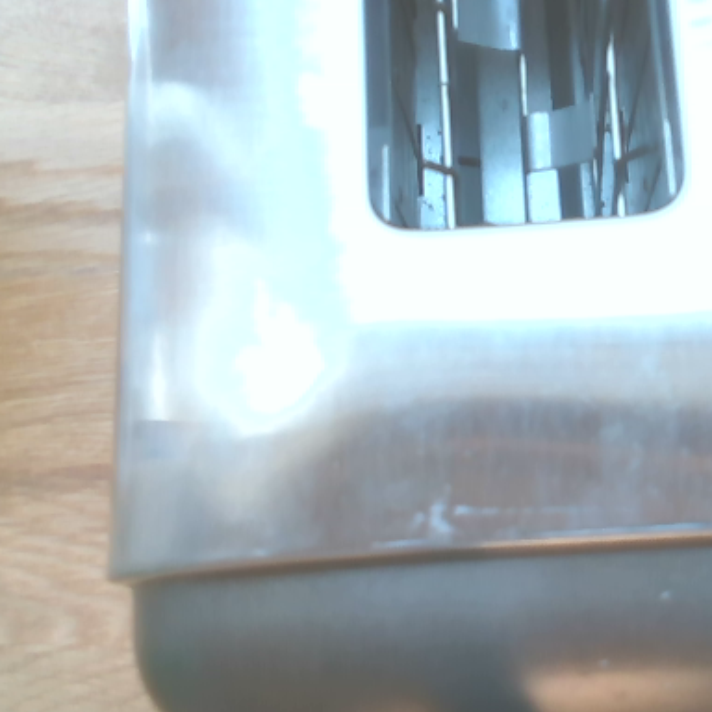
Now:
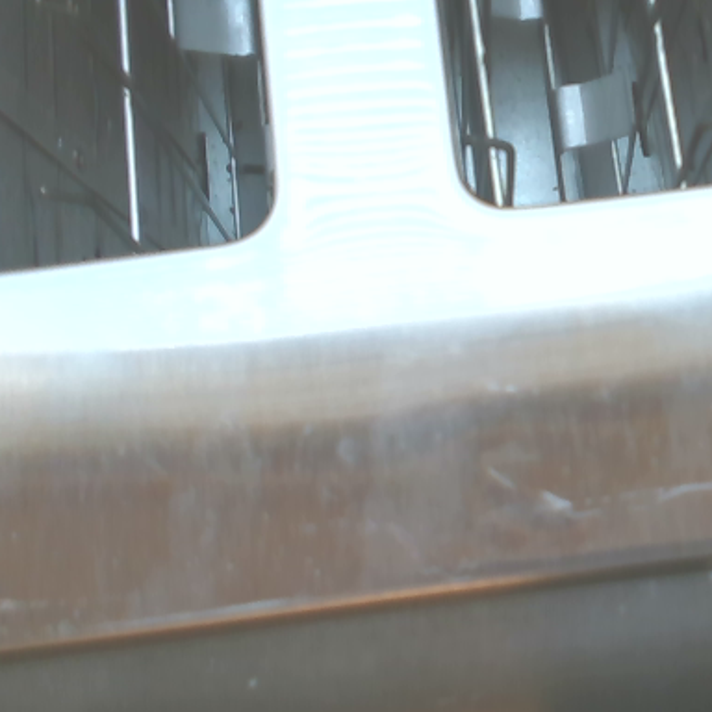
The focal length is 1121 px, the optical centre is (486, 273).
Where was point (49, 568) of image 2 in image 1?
[498, 482]
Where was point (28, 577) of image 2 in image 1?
[480, 489]
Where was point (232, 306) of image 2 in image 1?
[650, 269]
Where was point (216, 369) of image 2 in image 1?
[637, 322]
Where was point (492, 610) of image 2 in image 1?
out of view
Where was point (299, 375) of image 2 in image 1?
[711, 331]
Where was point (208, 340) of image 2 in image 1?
[630, 296]
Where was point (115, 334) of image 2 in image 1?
[549, 286]
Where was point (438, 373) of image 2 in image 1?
out of view
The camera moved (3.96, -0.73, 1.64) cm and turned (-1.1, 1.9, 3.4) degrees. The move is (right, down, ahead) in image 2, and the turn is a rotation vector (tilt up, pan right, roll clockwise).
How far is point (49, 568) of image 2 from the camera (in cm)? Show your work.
Same point in image 1: (498, 482)
Lens distortion: small
With the camera's turn undone = (498, 482) rotated by (1.1, -1.9, -3.4) degrees = (473, 460)
Shift in x = 473 − 49 = 424 px
Pixels from centre = 473 − 486 = -13 px
Depth = (focal length × move right − pixels from centre × move ahead) / shift = (1121 × 3.96 − (-13) × 1.64) / 424 = (4439.16 − (-21.32)) / 424 = 4460.48 / 424 = 10.5 cm
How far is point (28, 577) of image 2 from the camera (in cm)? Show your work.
Same point in image 1: (480, 489)
Lens distortion: small
With the camera's turn undone = (480, 489) rotated by (1.1, -1.9, -3.4) degrees = (455, 468)
Shift in x = 455 − 28 = 427 px
Pixels from centre = 455 − 486 = -31 px
Depth = (focal length × move right − pixels from centre × move ahead) / shift = (1121 × 3.96 − (-31) × 1.64) / 427 = (4439.16 − (-50.84)) / 427 = 4490 / 427 = 10.5 cm
